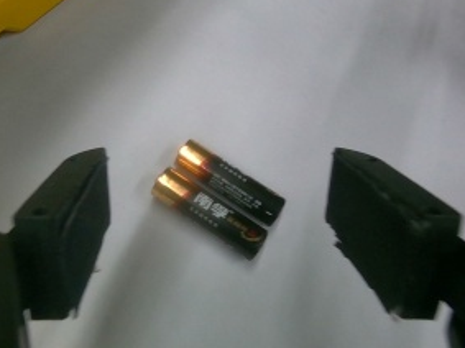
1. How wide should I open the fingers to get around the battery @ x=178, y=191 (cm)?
1.2 centimetres.
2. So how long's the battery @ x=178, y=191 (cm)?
4.8 centimetres.
